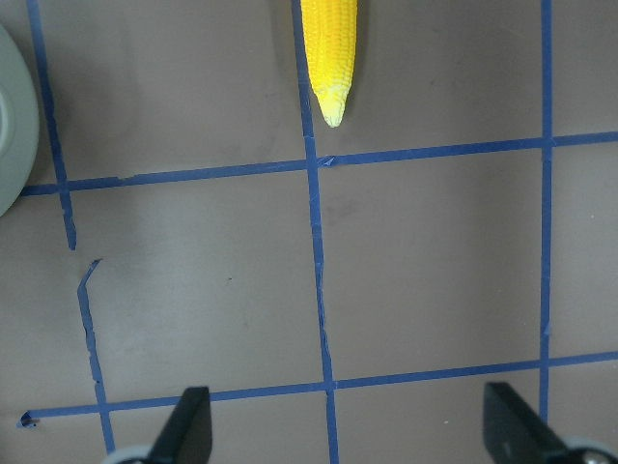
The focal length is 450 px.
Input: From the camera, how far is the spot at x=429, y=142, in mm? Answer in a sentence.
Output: The estimated depth of the spot at x=429, y=142 from the camera is 445 mm.
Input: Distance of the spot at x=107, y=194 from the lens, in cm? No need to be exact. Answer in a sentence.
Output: In this image, the depth of the spot at x=107, y=194 is roughly 44 cm.
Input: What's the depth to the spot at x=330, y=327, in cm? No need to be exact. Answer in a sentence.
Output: The distance from the camera to the spot at x=330, y=327 is 48 cm.
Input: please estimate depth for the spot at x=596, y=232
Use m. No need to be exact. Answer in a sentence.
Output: Measured from the camera, the spot at x=596, y=232 is 0.47 m away.
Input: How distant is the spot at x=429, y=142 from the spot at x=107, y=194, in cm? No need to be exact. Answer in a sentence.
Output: A straight line from the spot at x=107, y=194 to the spot at x=429, y=142 would be 32 cm long.
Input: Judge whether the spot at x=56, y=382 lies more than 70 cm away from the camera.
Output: No
